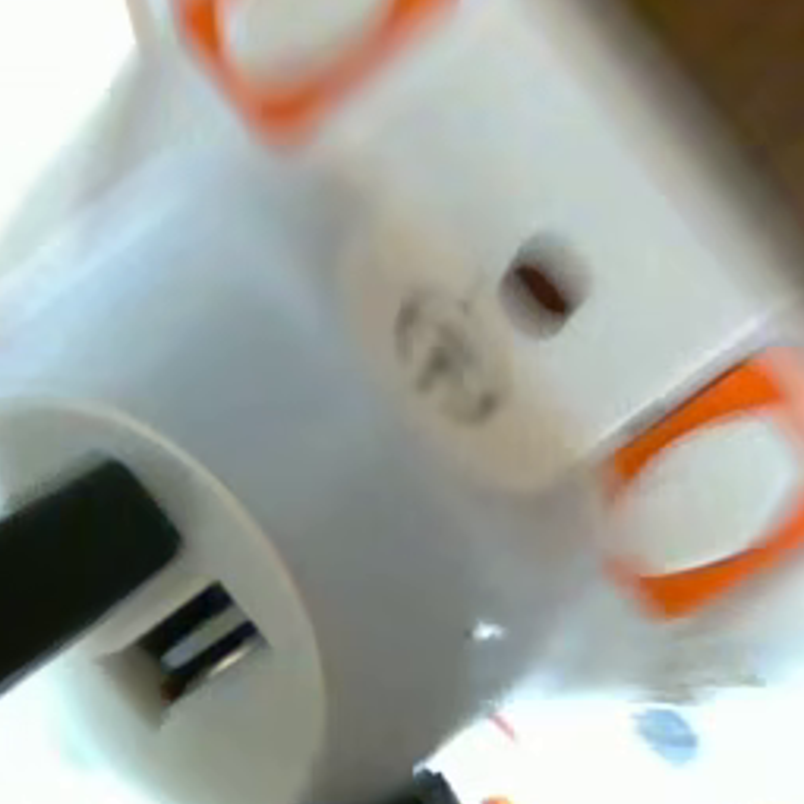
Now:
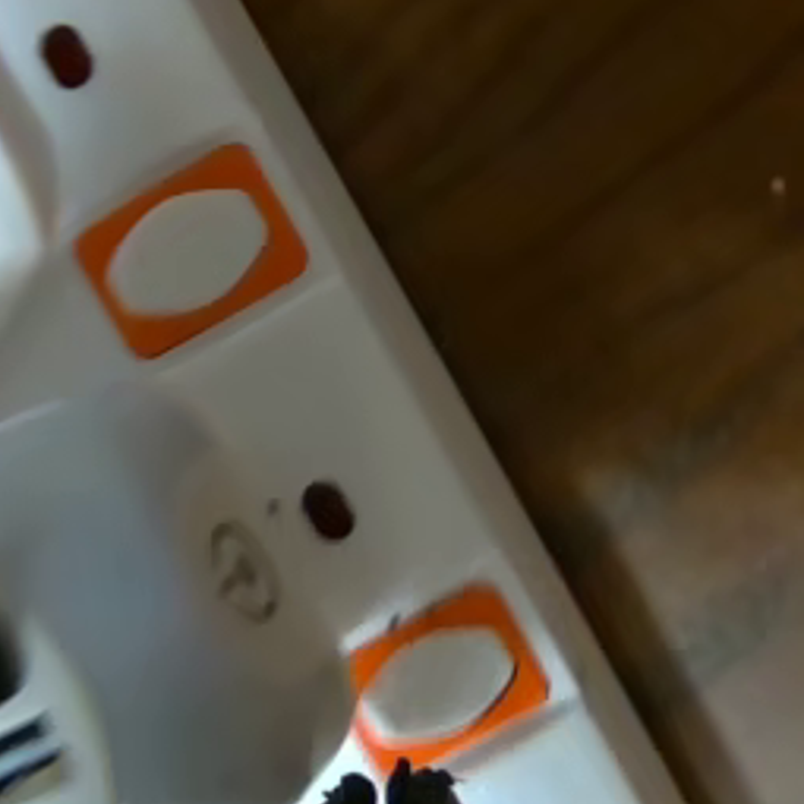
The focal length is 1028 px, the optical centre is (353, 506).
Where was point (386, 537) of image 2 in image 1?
[624, 309]
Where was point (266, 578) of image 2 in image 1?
[475, 366]
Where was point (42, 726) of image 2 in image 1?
[219, 599]
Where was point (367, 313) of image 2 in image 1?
[558, 10]
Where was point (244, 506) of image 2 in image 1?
[433, 279]
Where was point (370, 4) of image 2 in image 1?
out of view
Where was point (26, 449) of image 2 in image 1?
[143, 245]
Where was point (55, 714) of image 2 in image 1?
[230, 581]
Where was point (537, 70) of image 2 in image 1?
out of view
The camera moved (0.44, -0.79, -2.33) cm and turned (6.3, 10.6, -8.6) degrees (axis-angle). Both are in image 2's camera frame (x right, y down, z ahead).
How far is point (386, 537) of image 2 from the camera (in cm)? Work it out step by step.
Match in image 1: (624, 309)
Lens distortion: small
Without the rotation = (624, 309) rotated by (-6.3, -10.6, 8.6) degrees = (443, 455)
Shift in y = 455 - 537 = -82 px
Pixels from centre = 455 - 506 = -51 px
Depth = (focal length * move down - pixels from centre * move ahead) / shift = (1028 * (-0.79) - (-51) * (-2.33)) / (-82) = (-812.12 - 118.83) / (-82) = -930.95 / (-82) = 11.4 cm
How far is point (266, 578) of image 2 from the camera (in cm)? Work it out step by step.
Match in image 1: (475, 366)
Lens distortion: small
Without the rotation = (475, 366) rotated by (-6.3, -10.6, 8.6) degrees = (295, 486)
Shift in y = 486 - 578 = -92 px
Pixels from centre = 486 - 506 = -20 px
Depth = (focal length * move down - pixels from centre * move ahead) / shift = (1028 * (-0.79) - (-20) * (-2.33)) / (-92) = (-812.12 - 46.6) / (-92) = -858.72 / (-92) = 9.3 cm
